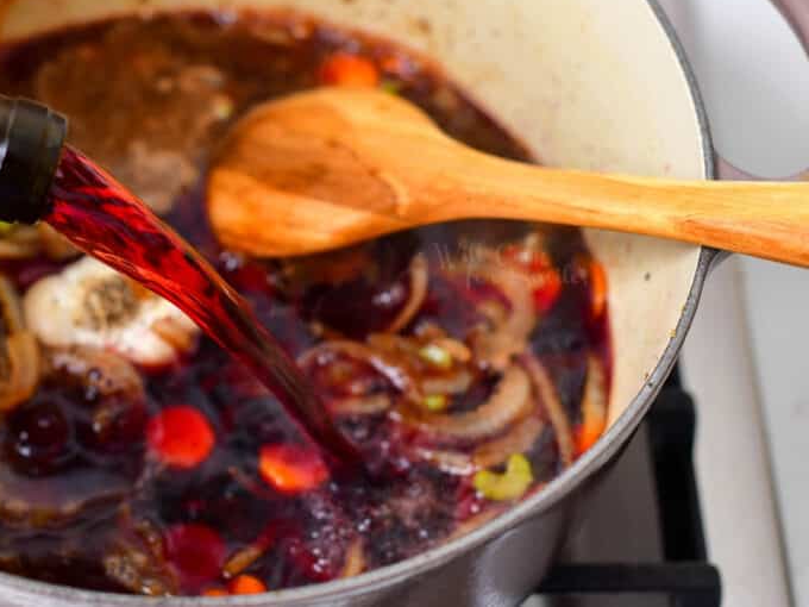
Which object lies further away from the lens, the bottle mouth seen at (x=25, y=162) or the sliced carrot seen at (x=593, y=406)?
The sliced carrot sits farther back.

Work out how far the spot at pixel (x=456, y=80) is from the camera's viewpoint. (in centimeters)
Looks like 68.0 centimeters.

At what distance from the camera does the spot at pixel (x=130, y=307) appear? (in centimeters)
Close to 60.9 centimeters.

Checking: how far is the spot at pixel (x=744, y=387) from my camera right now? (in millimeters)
589 millimeters from the camera.

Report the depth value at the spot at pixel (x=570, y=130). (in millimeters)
641 millimeters or so.

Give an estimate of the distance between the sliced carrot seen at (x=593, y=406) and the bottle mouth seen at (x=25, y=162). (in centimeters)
Around 22.4 centimeters, point to point.

